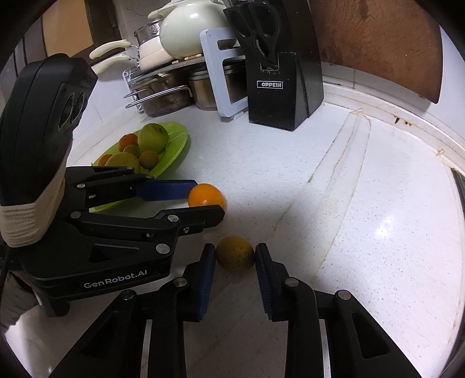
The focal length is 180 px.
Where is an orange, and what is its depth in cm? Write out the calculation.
Location: (204, 194)
Edges: (189, 194), (224, 197)
Apparent size = sqrt((224 - 189)^2 + (197 - 194)^2) = 35 px
Physical size: about 3.1 cm
Depth = focal length * physical size / apparent size = 180 * 3.1 / 35 = 15.9 cm
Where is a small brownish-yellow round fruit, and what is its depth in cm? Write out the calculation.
Location: (234, 252)
Edges: (235, 235), (235, 272)
Apparent size = 272 - 235 = 37 px
Physical size: about 2.5 cm
Depth = focal length * physical size / apparent size = 180 * 2.5 / 37 = 12.2 cm
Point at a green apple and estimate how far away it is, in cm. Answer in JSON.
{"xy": [154, 138], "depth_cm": 23.1}
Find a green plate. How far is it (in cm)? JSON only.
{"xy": [178, 134], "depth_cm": 26.0}
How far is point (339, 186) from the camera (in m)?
0.163
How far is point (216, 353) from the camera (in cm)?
8.7
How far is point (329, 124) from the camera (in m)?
0.249
